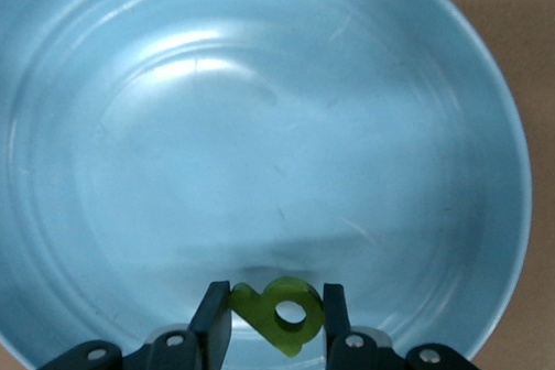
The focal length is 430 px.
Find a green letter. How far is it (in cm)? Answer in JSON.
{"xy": [276, 313], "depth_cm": 15.4}
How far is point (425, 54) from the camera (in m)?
0.132
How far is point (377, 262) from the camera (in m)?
0.166
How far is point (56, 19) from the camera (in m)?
0.136
